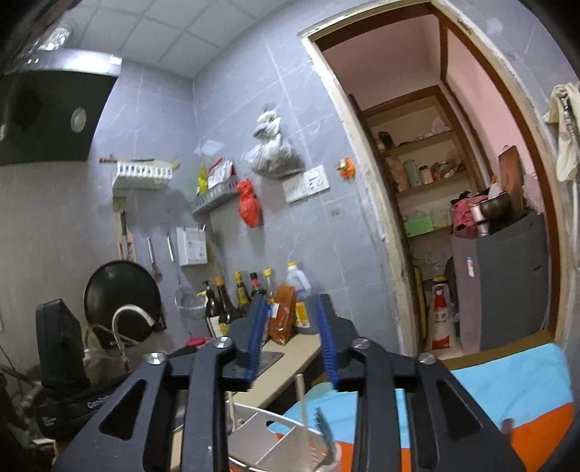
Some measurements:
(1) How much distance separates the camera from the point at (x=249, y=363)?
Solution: 7.2 cm
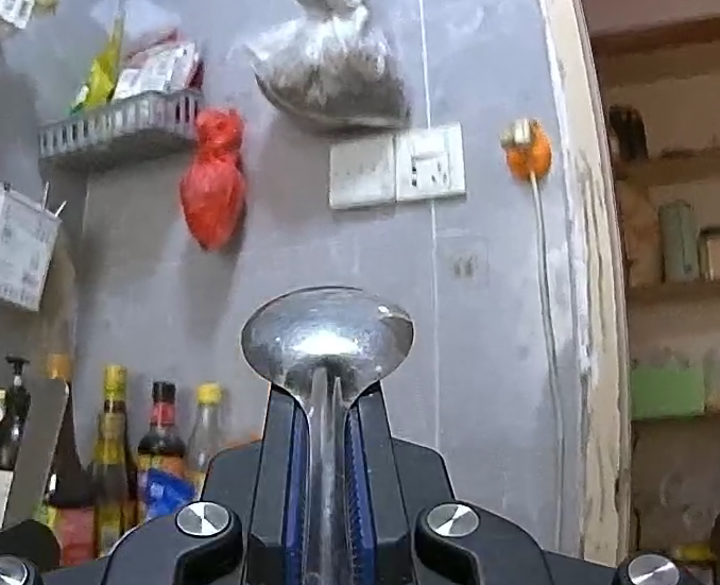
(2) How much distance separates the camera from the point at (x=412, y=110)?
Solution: 79.0 cm
